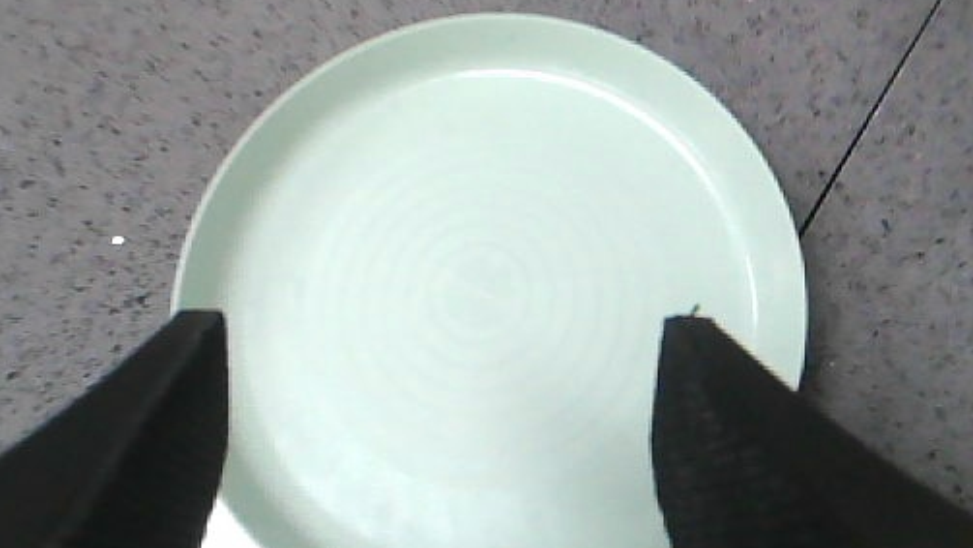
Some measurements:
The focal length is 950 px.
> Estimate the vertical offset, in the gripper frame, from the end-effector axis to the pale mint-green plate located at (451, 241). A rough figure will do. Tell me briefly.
It's 7 centimetres down in the gripper's frame.
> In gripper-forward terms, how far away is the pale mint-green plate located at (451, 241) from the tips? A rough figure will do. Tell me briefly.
Roughly 18 centimetres.
